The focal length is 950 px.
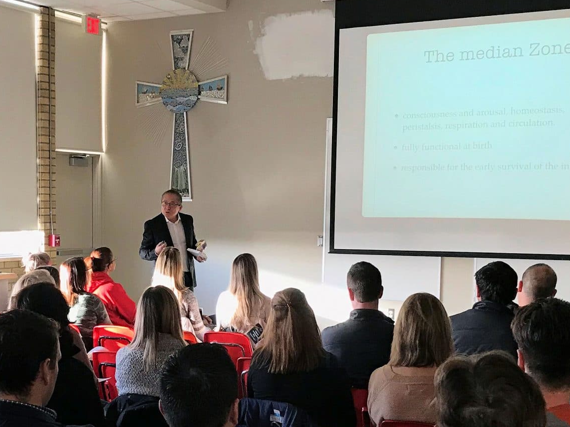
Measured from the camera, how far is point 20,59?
8.88 metres

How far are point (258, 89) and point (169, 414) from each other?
25.2ft

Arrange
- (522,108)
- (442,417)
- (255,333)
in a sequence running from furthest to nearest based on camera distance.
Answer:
1. (522,108)
2. (255,333)
3. (442,417)

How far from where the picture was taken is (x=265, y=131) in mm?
9467

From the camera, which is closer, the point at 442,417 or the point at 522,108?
the point at 442,417

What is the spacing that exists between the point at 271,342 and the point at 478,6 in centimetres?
570

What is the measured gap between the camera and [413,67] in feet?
28.7

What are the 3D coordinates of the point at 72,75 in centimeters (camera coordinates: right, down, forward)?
(-217, -141, 964)

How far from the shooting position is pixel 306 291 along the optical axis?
30.5ft

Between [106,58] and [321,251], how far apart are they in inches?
124

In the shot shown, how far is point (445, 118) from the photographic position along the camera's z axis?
28.4 ft

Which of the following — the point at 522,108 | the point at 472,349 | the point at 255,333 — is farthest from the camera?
the point at 522,108

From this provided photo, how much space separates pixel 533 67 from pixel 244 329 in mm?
4186

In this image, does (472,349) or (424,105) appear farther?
(424,105)

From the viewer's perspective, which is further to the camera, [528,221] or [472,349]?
[528,221]

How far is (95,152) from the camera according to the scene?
10.1m

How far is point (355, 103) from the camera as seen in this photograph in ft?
29.5

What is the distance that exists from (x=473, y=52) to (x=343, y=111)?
4.10 feet

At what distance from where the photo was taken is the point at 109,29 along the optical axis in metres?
10.1

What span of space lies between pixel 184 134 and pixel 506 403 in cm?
823

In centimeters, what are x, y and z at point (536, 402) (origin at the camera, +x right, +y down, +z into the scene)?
(48, 36, 186)

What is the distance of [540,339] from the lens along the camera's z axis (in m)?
2.54

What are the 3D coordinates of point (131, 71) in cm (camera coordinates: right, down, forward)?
(-163, -149, 1004)
